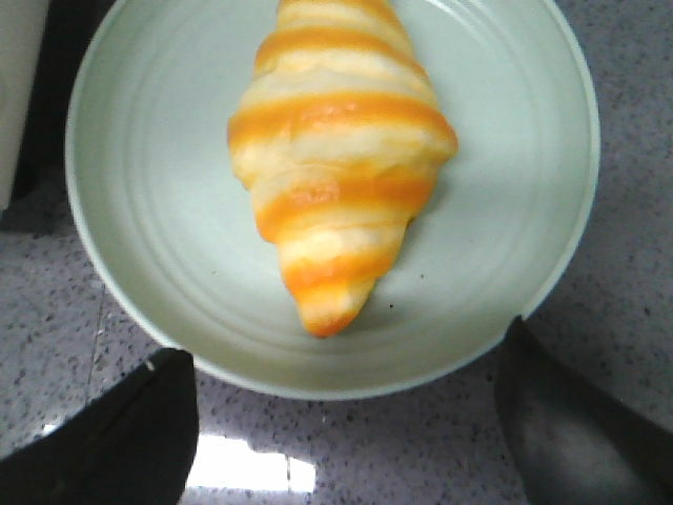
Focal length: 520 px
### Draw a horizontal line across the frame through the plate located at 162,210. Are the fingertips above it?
no

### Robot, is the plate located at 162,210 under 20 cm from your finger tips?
yes

